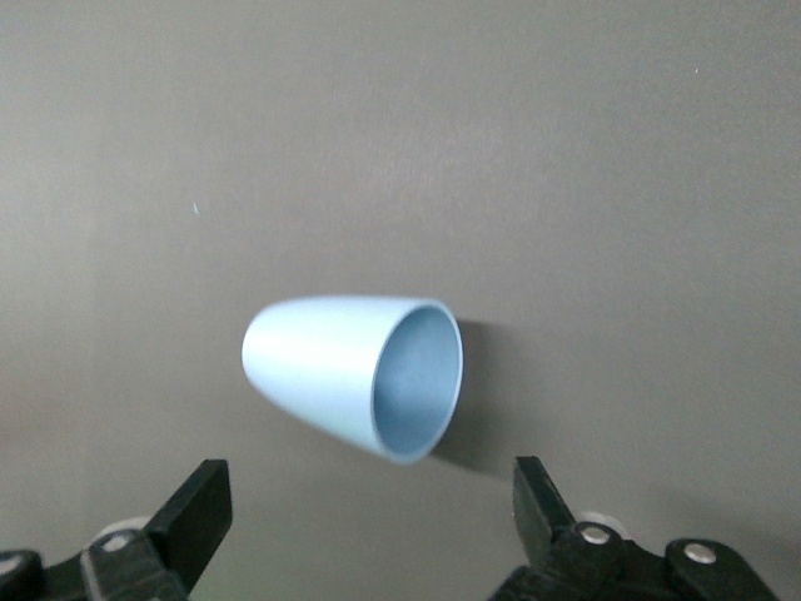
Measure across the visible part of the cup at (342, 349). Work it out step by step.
Actual size ≈ 12.1 cm
Endpoints: (258, 313), (456, 398)
Apparent size = √((456 - 258)² + (398 - 313)²) = 215 px
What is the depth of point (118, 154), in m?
0.43
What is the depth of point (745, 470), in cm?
20.6
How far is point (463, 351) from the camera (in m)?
0.27
